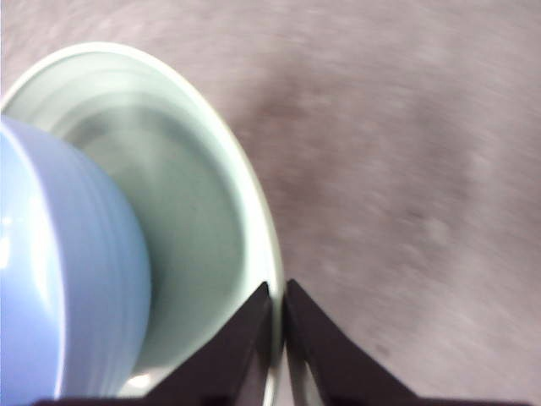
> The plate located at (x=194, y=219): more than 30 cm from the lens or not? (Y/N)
N.
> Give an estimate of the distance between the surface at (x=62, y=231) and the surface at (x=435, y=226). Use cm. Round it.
My estimate is 19 cm.
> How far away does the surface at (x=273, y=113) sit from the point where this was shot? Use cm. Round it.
Roughly 30 cm from the viewpoint.
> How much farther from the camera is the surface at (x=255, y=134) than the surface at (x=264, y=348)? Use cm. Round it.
It's 20 cm deeper.
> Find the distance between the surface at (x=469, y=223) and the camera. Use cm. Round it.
Maybe 21 cm.
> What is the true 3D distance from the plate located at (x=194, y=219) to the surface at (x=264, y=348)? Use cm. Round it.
Estimated: 7 cm.
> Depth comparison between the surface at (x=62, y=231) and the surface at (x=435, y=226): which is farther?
I'd go with the surface at (x=435, y=226).
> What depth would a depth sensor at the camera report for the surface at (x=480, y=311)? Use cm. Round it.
Depth: 20 cm.
